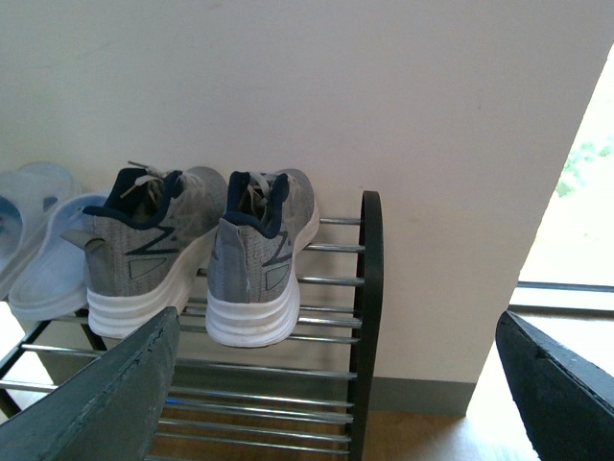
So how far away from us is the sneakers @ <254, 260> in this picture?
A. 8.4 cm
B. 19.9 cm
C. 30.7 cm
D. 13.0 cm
C. 30.7 cm
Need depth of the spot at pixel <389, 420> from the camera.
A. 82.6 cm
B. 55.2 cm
A. 82.6 cm
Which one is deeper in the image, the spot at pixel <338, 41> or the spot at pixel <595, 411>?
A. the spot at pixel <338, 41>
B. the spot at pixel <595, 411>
A. the spot at pixel <338, 41>
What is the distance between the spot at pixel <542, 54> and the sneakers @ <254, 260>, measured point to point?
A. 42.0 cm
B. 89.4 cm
A. 42.0 cm
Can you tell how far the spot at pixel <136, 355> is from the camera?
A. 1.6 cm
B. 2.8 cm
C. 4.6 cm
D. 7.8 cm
D. 7.8 cm
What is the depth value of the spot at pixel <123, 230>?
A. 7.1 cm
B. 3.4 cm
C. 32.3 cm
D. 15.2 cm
C. 32.3 cm
